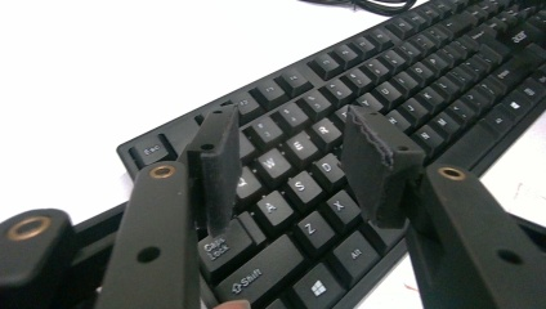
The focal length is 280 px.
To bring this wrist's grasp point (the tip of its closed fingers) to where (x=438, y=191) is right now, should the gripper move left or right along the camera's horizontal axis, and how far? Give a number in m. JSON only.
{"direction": "right", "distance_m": 0.036}

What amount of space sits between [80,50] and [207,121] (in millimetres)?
159

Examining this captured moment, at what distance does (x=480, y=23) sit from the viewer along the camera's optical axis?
244mm

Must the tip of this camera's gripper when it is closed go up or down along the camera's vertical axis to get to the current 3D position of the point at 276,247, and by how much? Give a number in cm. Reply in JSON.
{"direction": "down", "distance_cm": 4.6}

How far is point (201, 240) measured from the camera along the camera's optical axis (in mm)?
123

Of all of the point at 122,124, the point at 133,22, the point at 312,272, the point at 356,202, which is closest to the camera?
the point at 312,272

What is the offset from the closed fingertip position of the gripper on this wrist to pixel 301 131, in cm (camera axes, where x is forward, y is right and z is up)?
(4.8, 1.1, 0.8)

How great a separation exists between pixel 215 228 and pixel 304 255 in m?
0.055

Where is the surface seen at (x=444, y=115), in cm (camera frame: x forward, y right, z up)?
(17.7, 10.9, 2.5)

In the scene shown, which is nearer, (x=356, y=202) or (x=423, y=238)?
(x=423, y=238)

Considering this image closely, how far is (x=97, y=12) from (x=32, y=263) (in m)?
0.232

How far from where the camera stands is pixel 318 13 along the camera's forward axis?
256 millimetres

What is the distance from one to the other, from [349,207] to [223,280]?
0.221 ft

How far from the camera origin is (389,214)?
0.279ft

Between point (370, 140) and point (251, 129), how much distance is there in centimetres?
7.7

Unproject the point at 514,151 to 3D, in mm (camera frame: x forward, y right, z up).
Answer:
(195, 170, 2)

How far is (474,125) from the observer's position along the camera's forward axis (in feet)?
0.590

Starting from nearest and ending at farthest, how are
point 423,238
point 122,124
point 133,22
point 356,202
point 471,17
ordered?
point 423,238 < point 356,202 < point 122,124 < point 133,22 < point 471,17

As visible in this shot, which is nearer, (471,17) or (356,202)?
(356,202)

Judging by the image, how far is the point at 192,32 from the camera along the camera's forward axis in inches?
8.61

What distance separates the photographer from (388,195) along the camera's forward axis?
0.270ft

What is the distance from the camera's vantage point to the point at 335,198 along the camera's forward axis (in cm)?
13.8

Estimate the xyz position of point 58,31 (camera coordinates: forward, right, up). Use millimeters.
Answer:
(201, -155, 89)

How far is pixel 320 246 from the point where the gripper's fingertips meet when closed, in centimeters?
5.2

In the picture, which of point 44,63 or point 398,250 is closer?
point 398,250

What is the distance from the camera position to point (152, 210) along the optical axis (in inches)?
2.48
